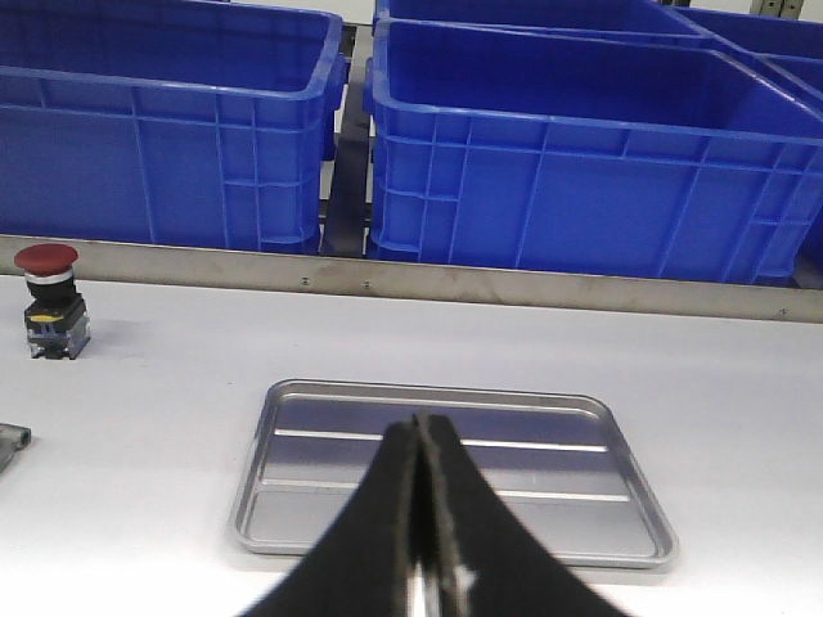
lateral correction for the shallow grey metal tray near (553, 453) ... right
remaining end effector advance to the shallow grey metal tray near (553, 453) (mm) ... 251
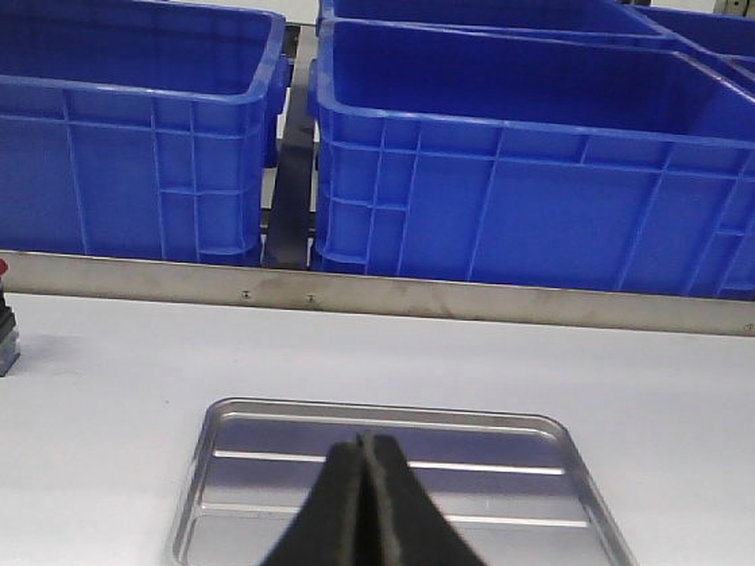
lateral correction for the shallow grey metal tray near (507, 477) ... right
remaining end effector advance to the shallow grey metal tray near (507, 477) (mm) ... 248
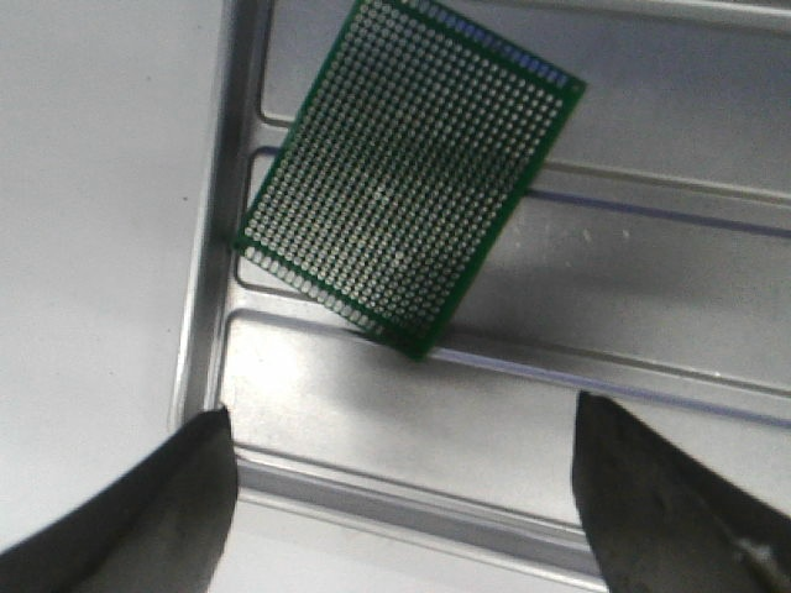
lateral correction for the shallow grey metal tray near (633, 283) ... right
remaining end effector advance to the shallow grey metal tray near (633, 283) (mm) ... 44
